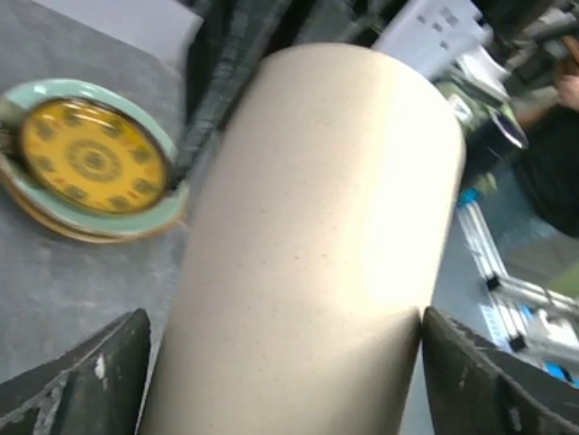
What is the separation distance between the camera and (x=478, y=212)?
108.0 centimetres

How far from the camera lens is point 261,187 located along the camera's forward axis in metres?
0.14

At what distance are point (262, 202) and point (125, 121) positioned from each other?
20.14 inches

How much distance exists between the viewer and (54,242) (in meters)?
0.51

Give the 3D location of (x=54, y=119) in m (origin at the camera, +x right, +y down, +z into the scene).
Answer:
(-0.232, -0.096, 0.565)

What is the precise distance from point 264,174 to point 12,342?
0.37m

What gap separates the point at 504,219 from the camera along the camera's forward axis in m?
1.55

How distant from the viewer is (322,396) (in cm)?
12.1

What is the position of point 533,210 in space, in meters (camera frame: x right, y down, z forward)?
(0.640, -0.016, 1.485)

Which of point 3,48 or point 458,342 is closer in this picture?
point 458,342

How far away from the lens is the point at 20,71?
2.033 ft

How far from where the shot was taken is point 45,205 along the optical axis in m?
0.49

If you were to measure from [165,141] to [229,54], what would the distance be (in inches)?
18.32

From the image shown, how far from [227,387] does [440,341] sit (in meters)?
0.05

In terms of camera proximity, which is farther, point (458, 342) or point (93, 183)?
point (93, 183)

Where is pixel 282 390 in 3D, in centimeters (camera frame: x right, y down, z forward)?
(-0.1, 3.7, 11.9)

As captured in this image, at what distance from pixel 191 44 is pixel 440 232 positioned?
0.13 m

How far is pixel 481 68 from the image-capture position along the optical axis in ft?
4.49

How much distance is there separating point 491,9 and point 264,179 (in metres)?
0.47

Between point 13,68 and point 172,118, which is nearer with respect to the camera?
point 13,68

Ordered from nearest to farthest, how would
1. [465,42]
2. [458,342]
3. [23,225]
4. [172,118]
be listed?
[458,342]
[23,225]
[465,42]
[172,118]

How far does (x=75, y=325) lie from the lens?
0.48 metres

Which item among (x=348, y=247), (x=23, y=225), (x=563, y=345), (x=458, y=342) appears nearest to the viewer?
(x=458, y=342)
